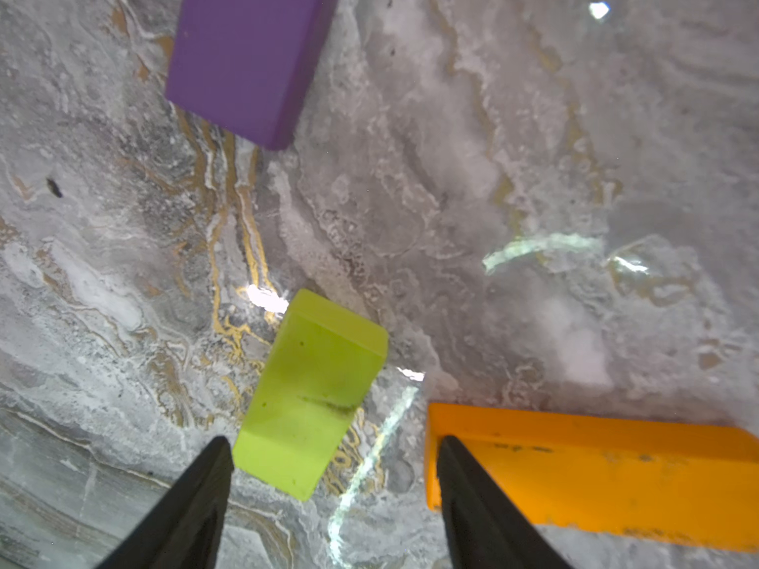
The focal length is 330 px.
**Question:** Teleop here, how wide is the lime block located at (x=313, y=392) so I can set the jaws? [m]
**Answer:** 0.029 m

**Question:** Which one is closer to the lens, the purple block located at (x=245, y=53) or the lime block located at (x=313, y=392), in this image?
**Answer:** the purple block

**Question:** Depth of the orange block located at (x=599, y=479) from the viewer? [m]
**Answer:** 0.091 m

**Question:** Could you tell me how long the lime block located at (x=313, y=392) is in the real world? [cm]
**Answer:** 6.3 cm

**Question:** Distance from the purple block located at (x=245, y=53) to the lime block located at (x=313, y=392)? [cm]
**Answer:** 8.3 cm

